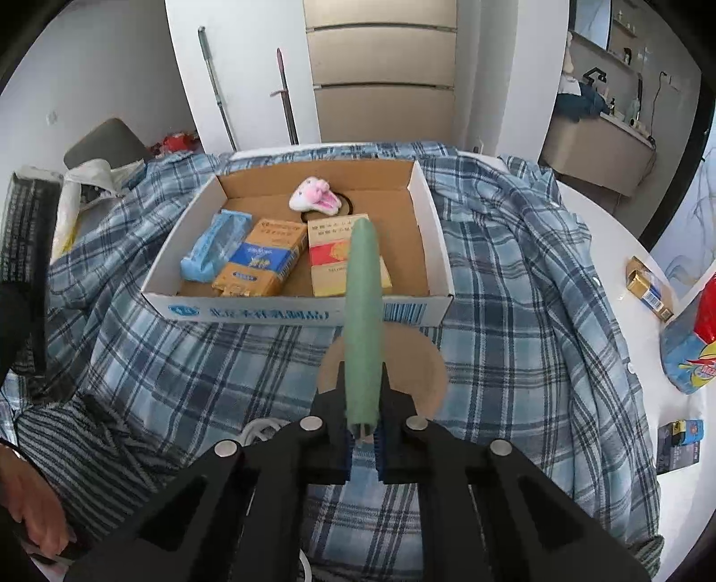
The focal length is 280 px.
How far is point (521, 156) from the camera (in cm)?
98.6
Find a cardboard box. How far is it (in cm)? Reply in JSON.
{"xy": [429, 250], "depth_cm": 22.0}
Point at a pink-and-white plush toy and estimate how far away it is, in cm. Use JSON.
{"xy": [315, 194], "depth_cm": 25.8}
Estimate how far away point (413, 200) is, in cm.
27.8
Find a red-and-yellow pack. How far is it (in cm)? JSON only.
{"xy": [329, 259], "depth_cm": 20.8}
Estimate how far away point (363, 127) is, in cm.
92.7
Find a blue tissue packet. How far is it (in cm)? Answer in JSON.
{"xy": [215, 250], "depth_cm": 22.3}
